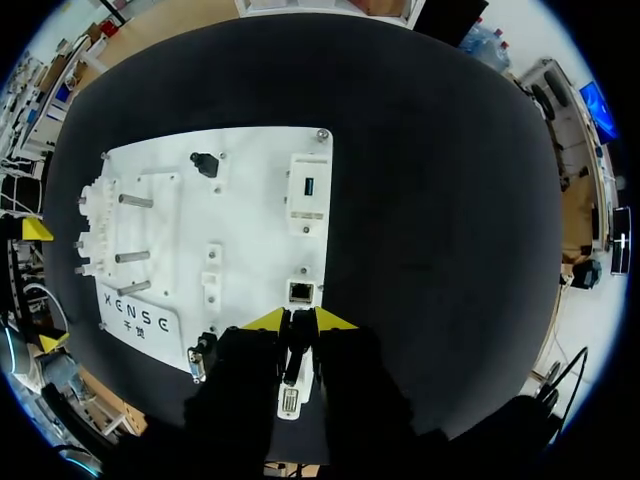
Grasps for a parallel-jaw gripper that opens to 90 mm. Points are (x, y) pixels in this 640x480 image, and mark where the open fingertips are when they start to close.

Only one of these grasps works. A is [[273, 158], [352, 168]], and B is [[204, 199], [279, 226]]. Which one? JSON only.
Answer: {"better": "A", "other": "misses"}

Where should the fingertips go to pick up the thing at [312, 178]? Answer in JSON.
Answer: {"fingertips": [[276, 191], [343, 193]]}

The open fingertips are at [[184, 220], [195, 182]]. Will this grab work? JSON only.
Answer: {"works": false, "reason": "misses"}

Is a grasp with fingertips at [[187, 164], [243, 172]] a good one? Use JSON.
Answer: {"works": true}

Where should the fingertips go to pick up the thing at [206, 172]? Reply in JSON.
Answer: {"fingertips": [[197, 183], [229, 154]]}

